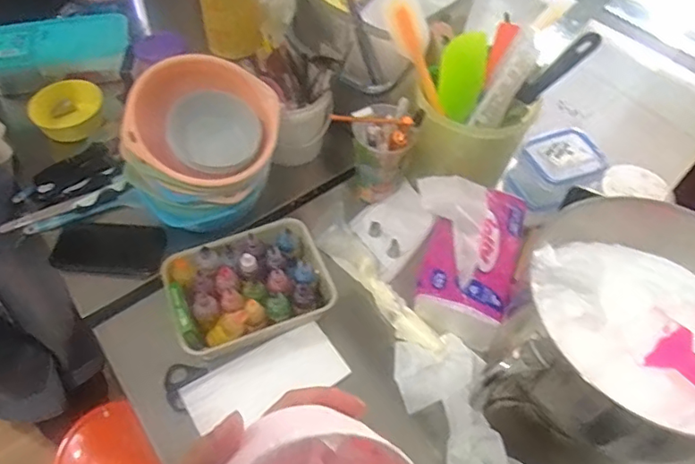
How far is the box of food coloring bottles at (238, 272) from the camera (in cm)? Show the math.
Edges: (171, 313), (324, 262)
Real span ≈ 21.1 cm
Span in the image = √((324 − 171)² + (313 − 262)²) = 161 px
Focal length ≈ 530 px
Depth = focal length × real span / span in the image = 530 × 21.1 / 161 = 69.5 cm
